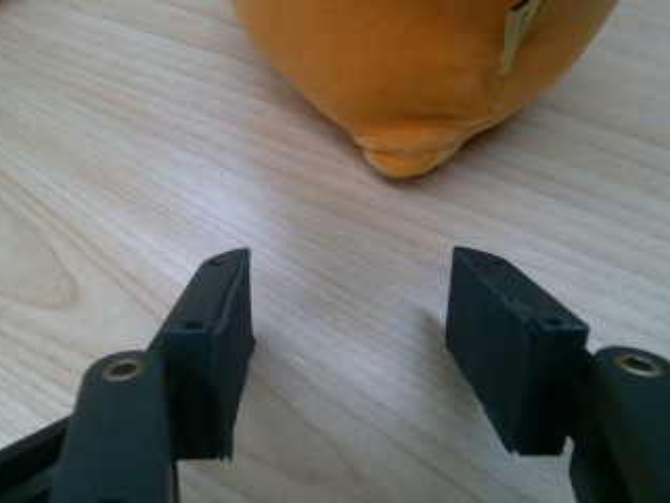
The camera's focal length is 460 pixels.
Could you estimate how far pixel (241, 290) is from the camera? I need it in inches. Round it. Its depth is about 3 inches.
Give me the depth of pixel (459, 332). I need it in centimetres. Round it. Around 9 centimetres.
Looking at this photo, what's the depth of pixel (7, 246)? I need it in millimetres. 122 millimetres from the camera.
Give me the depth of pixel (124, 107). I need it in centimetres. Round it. The depth is 15 centimetres.
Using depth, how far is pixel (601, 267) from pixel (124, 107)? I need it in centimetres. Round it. Straight line: 16 centimetres.
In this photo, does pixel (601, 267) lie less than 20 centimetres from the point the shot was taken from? Yep.
